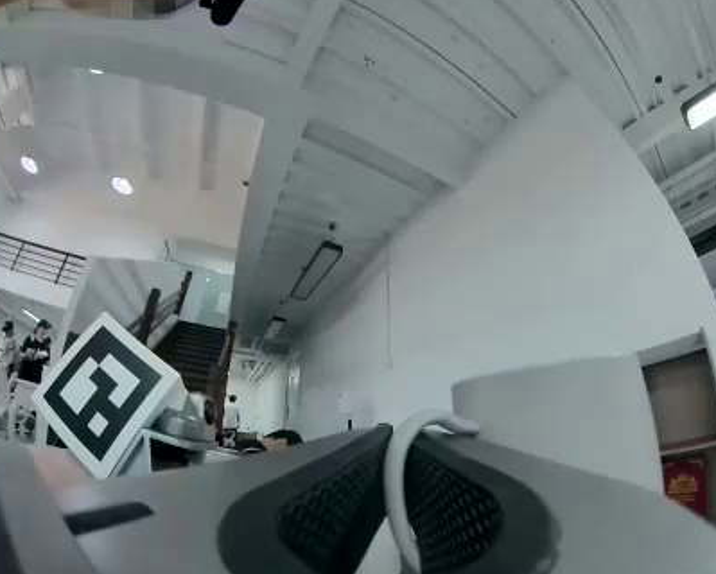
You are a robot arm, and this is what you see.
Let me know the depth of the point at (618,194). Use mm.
781 mm.
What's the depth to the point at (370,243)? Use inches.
112 in.
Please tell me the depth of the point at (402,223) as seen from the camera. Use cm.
253 cm.
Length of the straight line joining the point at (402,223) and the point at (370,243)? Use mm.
458 mm.
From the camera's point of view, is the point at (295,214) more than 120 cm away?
Yes.
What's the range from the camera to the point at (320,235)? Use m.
2.79 m.
